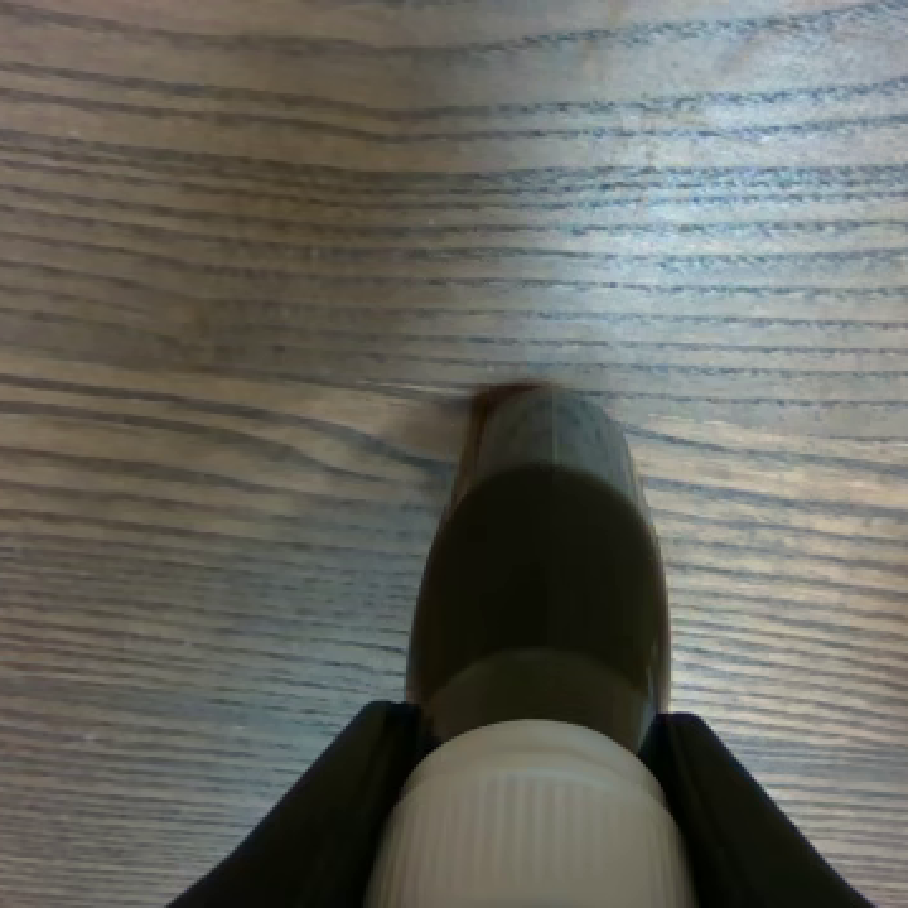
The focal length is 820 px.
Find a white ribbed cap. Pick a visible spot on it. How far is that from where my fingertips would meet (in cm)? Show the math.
Where the fingertips would meet: pixel (522, 746), depth ~ 9.5 cm
White ribbed cap: pixel (530, 823), depth ~ 6.7 cm
Ahead = object depth - fingertip depth = 6.7 - 9.5 = -2.8 cm
Right of the fingertips ~ 0.1 cm
Down from the fingertips ~ -0.4 cm
Total distance = sqrt(ahead**2 + right**2 + down**2) = sqrt((-2.8)**2 + 0.1**2 + (-0.4)**2) = 2.8 cm
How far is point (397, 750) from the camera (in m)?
0.084
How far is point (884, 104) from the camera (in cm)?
14.9
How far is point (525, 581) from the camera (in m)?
0.104
